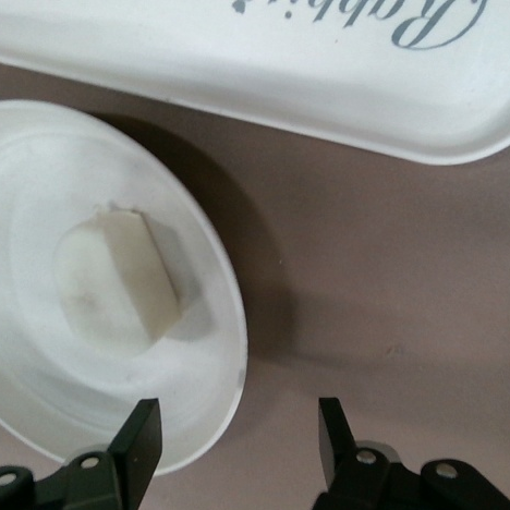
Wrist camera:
Estimate the gripper-frame move that brings the fingertips to the plate at (3, 196). [cm]
Answer: left 12.6, up 8.8, forward 6.7
Operator question: how far should I jog the arm left/right and up/down to center on the bun at (118, 286) (cm)?
Answer: left 5.3, up 4.7
fingertips to the bun at (118, 286), forward component along the approach axis only (cm)? Number only.
Answer: 2.4
